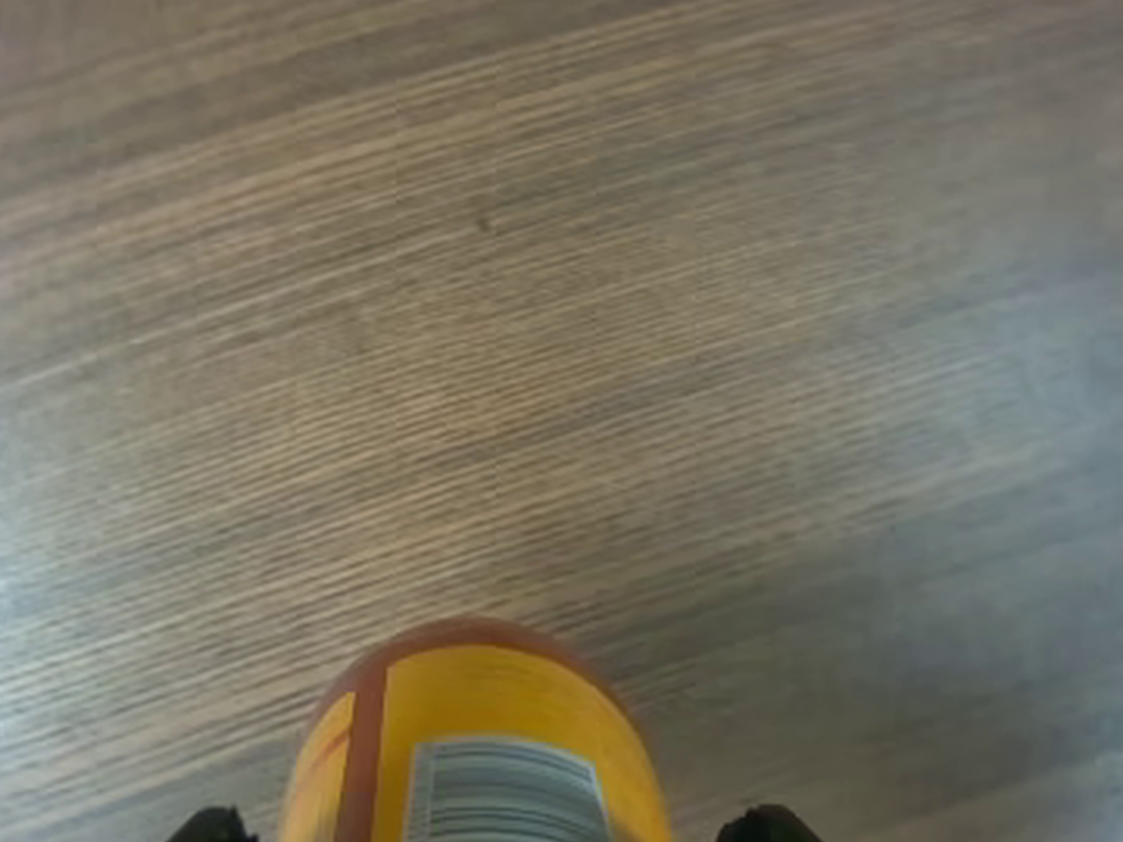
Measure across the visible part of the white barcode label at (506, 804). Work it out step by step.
Physical span ≈ 2.1 cm
Opposite edges: (409, 797), (602, 812)
Span in the image = √((602 − 409)² + (812 − 797)²) = 194 px
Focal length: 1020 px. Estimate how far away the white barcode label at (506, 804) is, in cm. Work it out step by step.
Depth = focal length × physical span ÷ span in the image = 1020 × 2.1 ÷ 194 = 11.0 cm
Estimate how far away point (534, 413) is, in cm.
27.0
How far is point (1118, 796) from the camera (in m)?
0.29
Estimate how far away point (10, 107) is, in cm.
25.4
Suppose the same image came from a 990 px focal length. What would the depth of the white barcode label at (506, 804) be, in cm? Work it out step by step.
Depth = focal length × physical span ÷ span in the image = 990 × 2.1 ÷ 194 = 10.7 cm
